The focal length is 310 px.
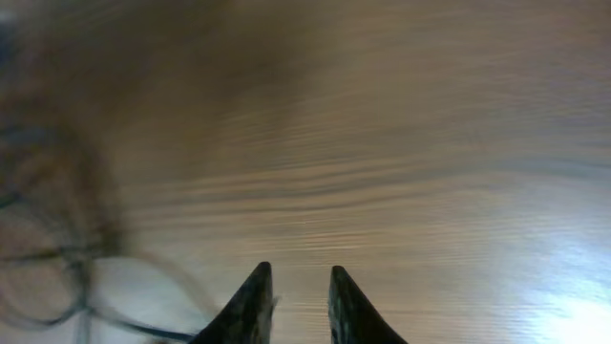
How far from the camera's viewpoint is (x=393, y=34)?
0.178 m

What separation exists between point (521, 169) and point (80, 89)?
335 mm

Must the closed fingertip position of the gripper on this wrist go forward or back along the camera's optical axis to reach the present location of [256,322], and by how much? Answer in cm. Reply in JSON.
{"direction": "back", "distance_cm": 2.5}

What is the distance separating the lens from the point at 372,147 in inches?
7.47

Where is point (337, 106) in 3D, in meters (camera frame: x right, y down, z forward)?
(0.022, -0.040, 0.194)

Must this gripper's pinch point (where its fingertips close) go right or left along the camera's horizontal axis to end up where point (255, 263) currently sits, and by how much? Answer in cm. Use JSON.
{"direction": "left", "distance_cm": 3.5}

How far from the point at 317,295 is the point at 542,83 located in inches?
7.20

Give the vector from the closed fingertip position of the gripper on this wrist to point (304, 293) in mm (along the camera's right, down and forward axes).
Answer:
(1, 52, 124)

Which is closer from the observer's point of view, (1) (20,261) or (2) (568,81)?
(2) (568,81)

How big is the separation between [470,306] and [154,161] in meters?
0.246

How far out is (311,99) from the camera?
0.199 metres

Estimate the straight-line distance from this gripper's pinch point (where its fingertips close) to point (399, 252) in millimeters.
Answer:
116

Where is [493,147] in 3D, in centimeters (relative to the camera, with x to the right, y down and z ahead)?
(10.4, -1.3, 16.8)

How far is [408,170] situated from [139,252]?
0.761ft

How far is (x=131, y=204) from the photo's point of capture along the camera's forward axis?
0.264 m

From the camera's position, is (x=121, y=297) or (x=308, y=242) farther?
(x=121, y=297)

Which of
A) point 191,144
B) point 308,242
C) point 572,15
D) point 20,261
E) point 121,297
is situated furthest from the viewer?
point 20,261

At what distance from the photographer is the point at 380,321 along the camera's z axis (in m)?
0.062

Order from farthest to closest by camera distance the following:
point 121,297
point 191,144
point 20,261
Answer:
point 20,261 > point 121,297 > point 191,144

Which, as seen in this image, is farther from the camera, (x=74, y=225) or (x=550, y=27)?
(x=74, y=225)

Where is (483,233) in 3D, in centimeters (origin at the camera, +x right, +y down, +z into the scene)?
(10.3, 3.6, 17.5)

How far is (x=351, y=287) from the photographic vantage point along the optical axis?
7.6 centimetres

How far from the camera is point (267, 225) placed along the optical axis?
8.72 inches

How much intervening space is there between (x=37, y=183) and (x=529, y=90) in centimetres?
41.0

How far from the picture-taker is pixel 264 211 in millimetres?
221

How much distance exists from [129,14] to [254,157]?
0.501 feet

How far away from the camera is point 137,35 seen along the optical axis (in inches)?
9.42
